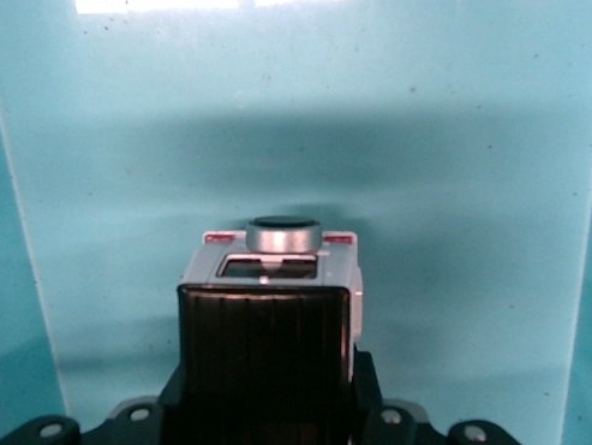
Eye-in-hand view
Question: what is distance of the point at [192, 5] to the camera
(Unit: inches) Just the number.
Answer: 6.0

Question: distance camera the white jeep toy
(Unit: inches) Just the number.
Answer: 4.8

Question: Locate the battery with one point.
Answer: Not found.

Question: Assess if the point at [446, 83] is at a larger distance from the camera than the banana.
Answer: Can't see any banana.

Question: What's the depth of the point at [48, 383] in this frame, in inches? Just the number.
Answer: 7.5

